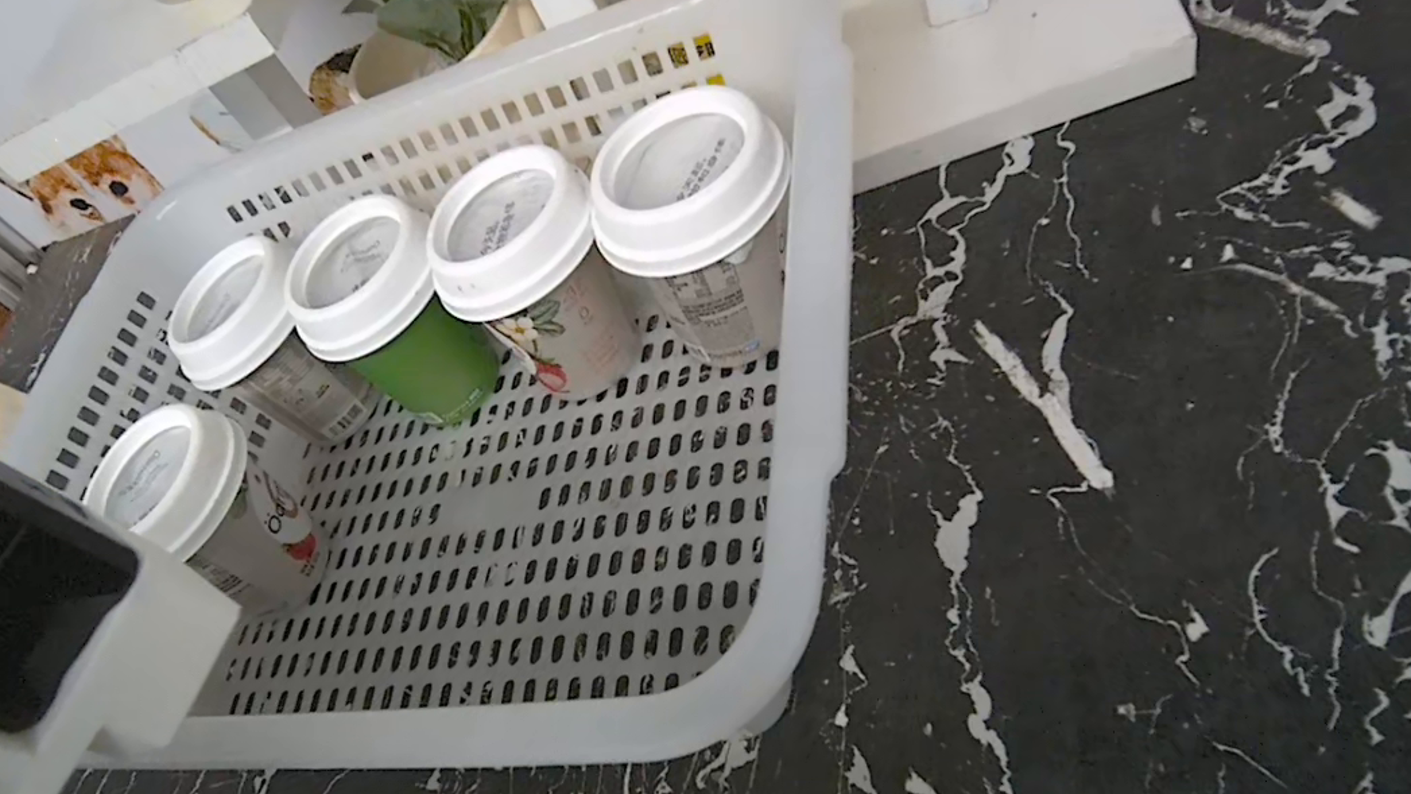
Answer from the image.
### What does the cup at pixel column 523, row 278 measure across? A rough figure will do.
60 mm

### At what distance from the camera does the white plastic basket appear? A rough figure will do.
350 mm

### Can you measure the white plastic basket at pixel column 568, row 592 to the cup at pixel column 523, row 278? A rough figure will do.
111 mm

